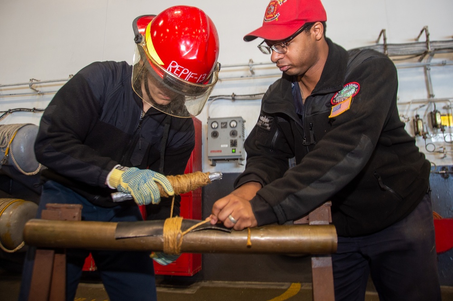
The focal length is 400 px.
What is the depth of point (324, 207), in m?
1.05
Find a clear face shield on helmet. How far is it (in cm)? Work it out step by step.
Pixel: (169, 86)
Endpoints: (132, 69), (204, 104)
Size in the image = sqrt((204 - 132)**2 + (104 - 69)**2) = 80 px
Real size ~ 25.5 cm
Depth = focal length * real size / size in the image = 400 * 25.5 / 80 = 127.5 cm
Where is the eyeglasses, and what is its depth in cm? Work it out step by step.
Pixel: (279, 45)
Endpoints: (262, 52), (305, 28)
Size in the image = sqrt((305 - 262)**2 + (52 - 28)**2) = 49 px
Real size ~ 16.2 cm
Depth = focal length * real size / size in the image = 400 * 16.2 / 49 = 132.2 cm
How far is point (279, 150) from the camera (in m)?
1.48
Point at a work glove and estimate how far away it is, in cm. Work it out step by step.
Pixel: (139, 183)
Endpoints: (108, 176), (174, 193)
Size in the image = sqrt((174 - 108)**2 + (193 - 176)**2) = 68 px
Real size ~ 19.5 cm
Depth = focal length * real size / size in the image = 400 * 19.5 / 68 = 114.7 cm
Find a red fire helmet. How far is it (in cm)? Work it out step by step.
Pixel: (175, 59)
Endpoints: (175, 115), (176, 6)
Size in the image = sqrt((176 - 175)**2 + (115 - 6)**2) = 109 px
Real size ~ 34.0 cm
Depth = focal length * real size / size in the image = 400 * 34.0 / 109 = 124.8 cm
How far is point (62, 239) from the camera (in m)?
1.01
